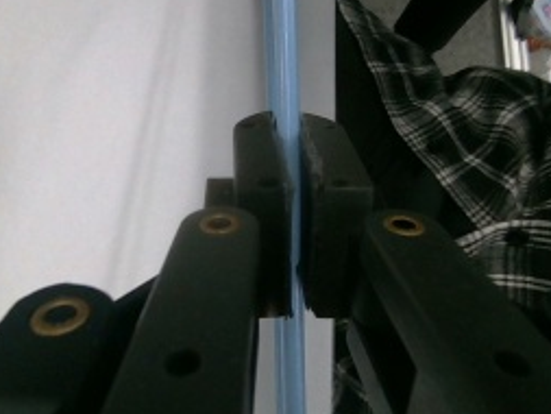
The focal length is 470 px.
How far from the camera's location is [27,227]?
0.217m

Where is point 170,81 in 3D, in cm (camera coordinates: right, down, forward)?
(-5.8, -6.9, 25.8)

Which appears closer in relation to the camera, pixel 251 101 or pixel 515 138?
pixel 251 101

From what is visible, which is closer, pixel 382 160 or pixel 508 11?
pixel 382 160

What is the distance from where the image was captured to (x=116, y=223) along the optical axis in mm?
231

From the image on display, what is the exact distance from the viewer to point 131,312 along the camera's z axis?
7.0cm

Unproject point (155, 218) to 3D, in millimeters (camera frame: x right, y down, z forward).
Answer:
(-61, 6, 238)

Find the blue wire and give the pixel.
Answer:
(277, 25)

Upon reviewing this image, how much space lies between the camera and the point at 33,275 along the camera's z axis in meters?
0.213

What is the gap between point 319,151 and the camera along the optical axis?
0.309 feet

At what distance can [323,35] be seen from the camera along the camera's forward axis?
0.301 m

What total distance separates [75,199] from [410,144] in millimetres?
230

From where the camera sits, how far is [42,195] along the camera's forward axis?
0.729ft

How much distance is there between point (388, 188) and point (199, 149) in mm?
148

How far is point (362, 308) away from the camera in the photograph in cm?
8.5

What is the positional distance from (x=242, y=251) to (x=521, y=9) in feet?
4.286

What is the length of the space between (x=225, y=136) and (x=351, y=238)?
188 mm

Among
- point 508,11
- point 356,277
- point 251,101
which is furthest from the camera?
point 508,11
